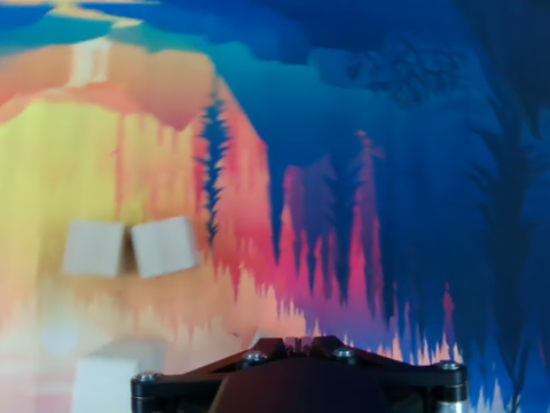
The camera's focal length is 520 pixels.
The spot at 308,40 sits 344 mm from the camera.
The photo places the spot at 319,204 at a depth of 334 mm.
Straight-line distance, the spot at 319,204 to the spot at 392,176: 52 mm.
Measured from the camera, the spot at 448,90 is 341 mm away.
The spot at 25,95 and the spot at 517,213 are 325 mm apart.
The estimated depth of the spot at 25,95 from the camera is 339 mm.
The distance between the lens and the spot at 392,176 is 335 mm.
